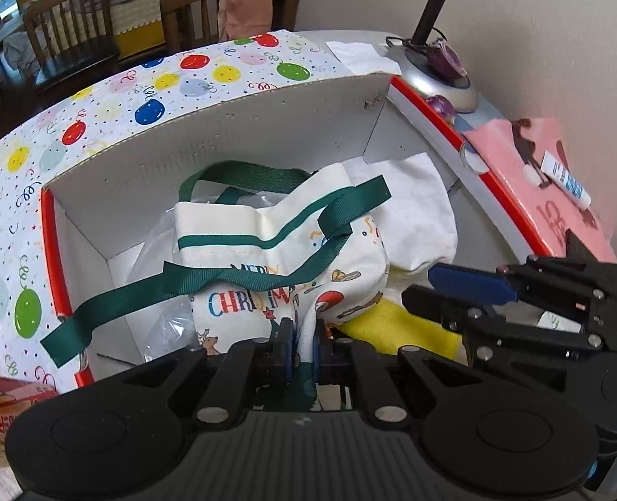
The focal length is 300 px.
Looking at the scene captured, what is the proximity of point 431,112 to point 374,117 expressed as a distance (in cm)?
6.4

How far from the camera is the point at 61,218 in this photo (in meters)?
0.140

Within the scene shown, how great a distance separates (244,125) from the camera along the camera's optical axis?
0.193 metres

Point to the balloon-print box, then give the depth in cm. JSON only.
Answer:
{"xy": [203, 135], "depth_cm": 18.0}

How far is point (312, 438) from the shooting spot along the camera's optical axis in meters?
0.053

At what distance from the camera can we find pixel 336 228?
0.546 ft

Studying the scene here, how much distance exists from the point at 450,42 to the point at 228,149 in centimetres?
58.7

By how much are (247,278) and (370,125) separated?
0.195 m

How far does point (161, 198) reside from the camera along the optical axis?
202 millimetres

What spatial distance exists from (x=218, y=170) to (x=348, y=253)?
0.364 feet

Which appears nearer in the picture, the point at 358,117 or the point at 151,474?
the point at 151,474

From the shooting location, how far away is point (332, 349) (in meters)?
0.109

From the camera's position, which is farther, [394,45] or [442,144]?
[394,45]

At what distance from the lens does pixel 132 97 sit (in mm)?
308

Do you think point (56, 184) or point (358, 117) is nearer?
point (56, 184)

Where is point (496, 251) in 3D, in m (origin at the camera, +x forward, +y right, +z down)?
(0.200, 0.143, 0.000)

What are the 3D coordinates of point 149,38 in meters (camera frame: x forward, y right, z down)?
(1.190, -0.861, -1.170)

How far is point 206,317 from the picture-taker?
0.482 feet
